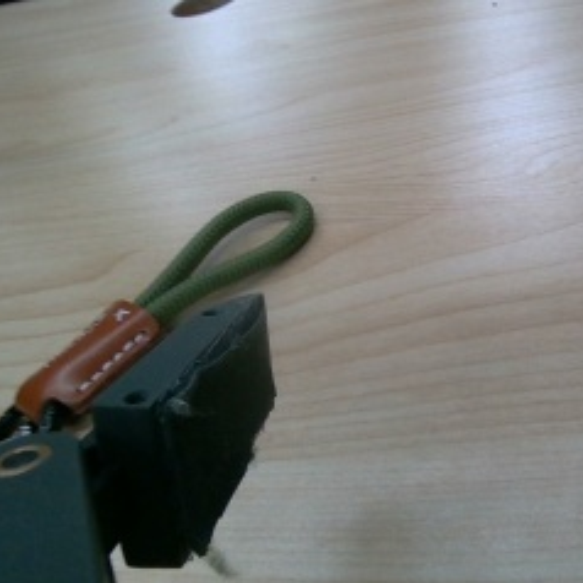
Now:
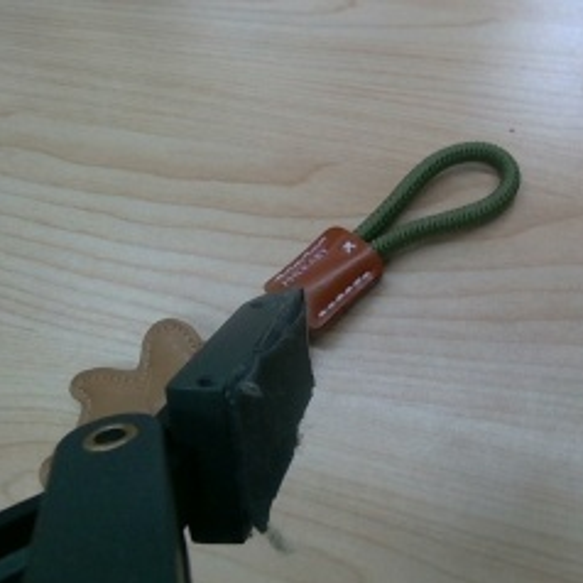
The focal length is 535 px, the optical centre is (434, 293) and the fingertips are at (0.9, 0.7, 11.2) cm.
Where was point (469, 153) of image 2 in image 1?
[258, 204]
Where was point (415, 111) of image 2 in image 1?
[219, 187]
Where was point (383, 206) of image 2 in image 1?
[166, 271]
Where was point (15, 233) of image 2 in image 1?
out of view
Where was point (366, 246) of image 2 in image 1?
[140, 309]
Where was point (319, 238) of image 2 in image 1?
[100, 316]
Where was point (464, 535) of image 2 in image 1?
out of view
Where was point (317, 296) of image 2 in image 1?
[80, 369]
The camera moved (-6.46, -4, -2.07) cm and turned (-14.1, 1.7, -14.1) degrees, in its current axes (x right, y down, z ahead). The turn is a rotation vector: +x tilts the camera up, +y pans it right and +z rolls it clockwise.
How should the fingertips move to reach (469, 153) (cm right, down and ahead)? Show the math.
In image 1: (258, 204)
Lens distortion: small
Corrected for the turn = (258, 204) rotated by (14.1, -1.7, 14.1) degrees = (271, 11)
Disparity in x = 271 - 469 = -198 px
Pixels from centre = 271 - 434 = -163 px
Depth = (focal length * move right - pixels from centre * move ahead) / disparity = (535 * (-6.46) - (-163) * (-2.07)) / (-198) = (-3456.1 - 337.41) / (-198) = -3793.51 / (-198) = 19.2 cm
Right of the camera = (x - centre x) * depth / focal length = (469 - 434) * 19.2 / 535 = 1.3 cm
Down from the camera = (y - centre y) * depth / focal length = (153 - 293) * 19.2 / 535 = -5.0 cm
Offset = (right, down, depth) - fingertips = (1.3, -5.0, 19.2) - (0.9, 0.7, 11.2) = (0.4, -5.7, 8.0) cm
Between the fingers? no
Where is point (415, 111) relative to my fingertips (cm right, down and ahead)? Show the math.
In image 1: (219, 187)
Lens distortion: small
Corrected for the turn = (219, 187) rotated by (14.1, -1.7, 14.1) degrees = (231, -20)
Disparity in x = 231 - 415 = -184 px
Pixels from centre = 231 - 434 = -203 px
Depth = (focal length * move right - pixels from centre * move ahead) / disparity = (535 * (-6.46) - (-203) * (-2.07)) / (-184) = (-3456.1 - 420.21) / (-184) = -3876.31 / (-184) = 21.1 cm
Right of the camera = (x - centre x) * depth / focal length = (415 - 434) * 21.1 / 535 = -0.7 cm
Down from the camera = (y - centre y) * depth / focal length = (111 - 293) * 21.1 / 535 = -7.2 cm
Offset = (right, down, depth) - fingertips = (-0.7, -7.2, 21.1) - (0.9, 0.7, 11.2) = (-1.6, -7.9, 9.9) cm
Between the fingers? no
